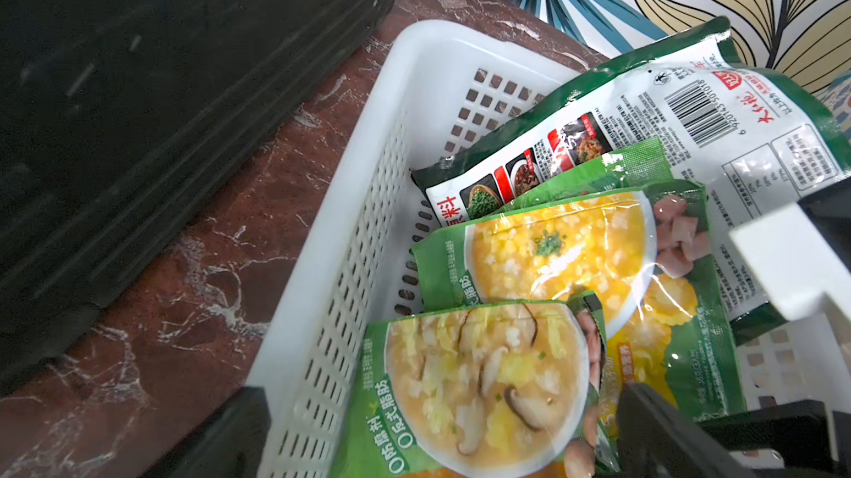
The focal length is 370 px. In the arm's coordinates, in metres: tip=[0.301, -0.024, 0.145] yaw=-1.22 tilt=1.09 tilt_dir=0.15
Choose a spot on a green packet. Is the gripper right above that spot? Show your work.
Green packet: pixel (473, 399)
Going straight down, the gripper lands at: (361, 423)
Error right in the picture ≈ 0.047 m
Error up in the picture ≈ 0.008 m
Picture right, in the arm's axes = (cos(yaw), sin(yaw)) = (cos(-1.22), sin(-1.22)) = (0.344, -0.939)
Picture up, in the arm's axes = (-sin(yaw), cos(yaw)) = (0.939, 0.344)
Move = error right · picture right + error up · picture up = 0.047 · (0.344, -0.939) + 0.008 · (0.939, 0.344) = (0.024, -0.041) m
Goal = tip + move = (0.301, -0.024) + (0.024, -0.041) = (0.325, -0.065) m
Distance to move = √(0.024² + (-0.041)²) = 0.048 m
Lined up (within 0.02 m)? 0.048 ≥ 0.02, so no
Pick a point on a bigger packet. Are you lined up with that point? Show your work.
Bigger packet: pixel (752, 138)
Going straight down, the gripper lands at: (361, 423)
Error right in the picture ≈ 0.160 m
Error up in the picture ≈ 0.112 m
Picture right, in the arm's axes = (cos(yaw), sin(yaw)) = (cos(-1.22), sin(-1.22)) = (0.344, -0.939)
Picture up, in the arm's axes = (-sin(yaw), cos(yaw)) = (0.939, 0.344)
Move = error right · picture right + error up · picture up = 0.160 · (0.344, -0.939) + 0.112 · (0.939, 0.344) = (0.160, -0.112) m
Goal = tip + move = (0.301, -0.024) + (0.160, -0.112) = (0.461, -0.136) m
Distance to move = √(0.160² + (-0.112)²) = 0.195 m
Lined up (within 0.02 m)? 0.195 ≥ 0.02, so no
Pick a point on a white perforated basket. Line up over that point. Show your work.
White perforated basket: pixel (459, 80)
Going straight down, the gripper lands at: (361, 423)
Error right in the picture ≈ 0.031 m
Error up in the picture ≈ 0.175 m
Picture right, in the arm's axes = (cos(yaw), sin(yaw)) = (cos(-1.22), sin(-1.22)) = (0.344, -0.939)
Picture up, in the arm's axes = (-sin(yaw), cos(yaw)) = (0.939, 0.344)
Move = error right · picture right + error up · picture up = 0.031 · (0.344, -0.939) + 0.175 · (0.939, 0.344) = (0.175, 0.031) m
Goal = tip + move = (0.301, -0.024) + (0.175, 0.031) = (0.476, 0.007) m
Distance to move = √(0.175² + 0.031²) = 0.178 m
Lined up before the move (within 0.02 m)? 0.178 ≥ 0.02, so no
